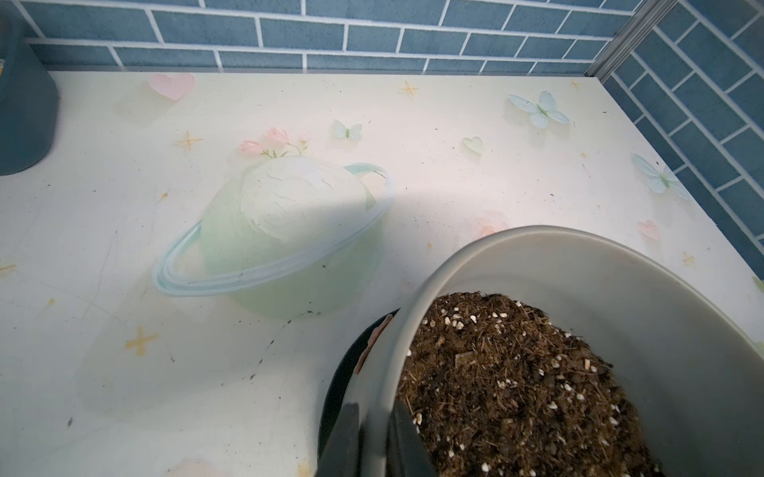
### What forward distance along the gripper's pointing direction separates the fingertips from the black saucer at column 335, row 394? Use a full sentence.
The remaining forward travel before the fingers are even with the black saucer is 9.7 cm.

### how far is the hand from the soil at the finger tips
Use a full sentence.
The separation between the fingertips and the soil measures 10.8 cm.

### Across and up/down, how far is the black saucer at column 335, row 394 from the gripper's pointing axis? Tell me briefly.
It's 3.3 cm left and 12.1 cm down.

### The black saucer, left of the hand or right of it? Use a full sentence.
Relative to the end effector, the black saucer falls on the left.

